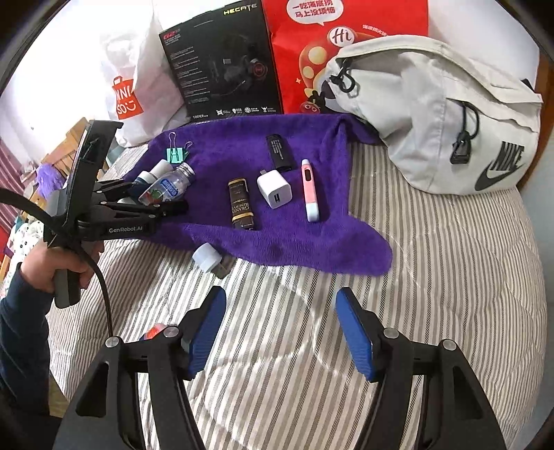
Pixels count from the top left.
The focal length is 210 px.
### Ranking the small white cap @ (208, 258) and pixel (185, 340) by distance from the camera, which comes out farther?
small white cap @ (208, 258)

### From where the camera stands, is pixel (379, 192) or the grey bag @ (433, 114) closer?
grey bag @ (433, 114)

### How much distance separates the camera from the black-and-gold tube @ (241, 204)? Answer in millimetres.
225

